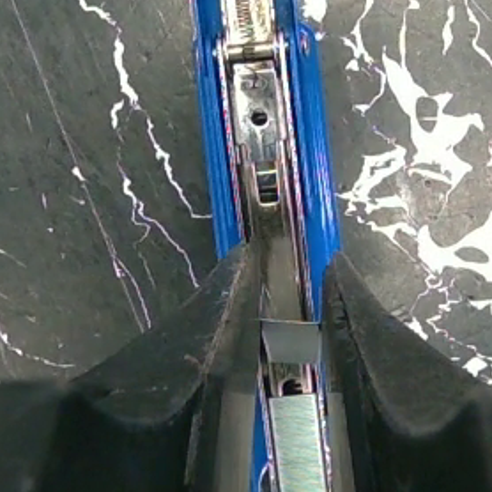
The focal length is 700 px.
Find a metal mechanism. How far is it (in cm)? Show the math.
Position in the image: (250, 53)
Endpoints: (230, 165), (297, 156)
Apparent size = sqrt((297 - 230)^2 + (165 - 156)^2) = 68 px
True size: about 1.6 cm
Depth = focal length * true size / apparent size = 700 * 1.6 / 68 = 16.5 cm
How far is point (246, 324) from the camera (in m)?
0.103
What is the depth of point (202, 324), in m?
0.098
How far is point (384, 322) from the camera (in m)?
0.100
